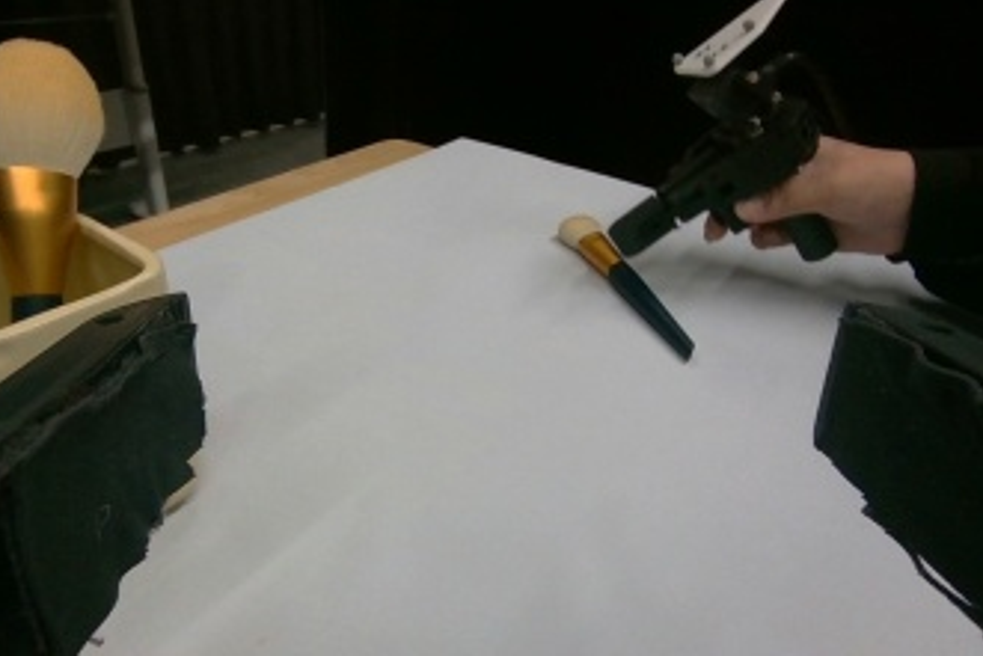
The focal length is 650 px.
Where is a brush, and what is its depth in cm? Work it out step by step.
Position in the image: (31, 108)
Edge pixels: (13, 39), (68, 254)
Span in pixels = sqrt((68 - 13)^2 + (254 - 39)^2) = 222 px
Actual span: about 8.0 cm
Distance from the camera = focal length * actual span / span in pixels = 650 * 8.0 / 222 = 23.4 cm
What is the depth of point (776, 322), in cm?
42.4
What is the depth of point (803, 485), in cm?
30.2
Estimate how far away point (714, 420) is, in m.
0.338
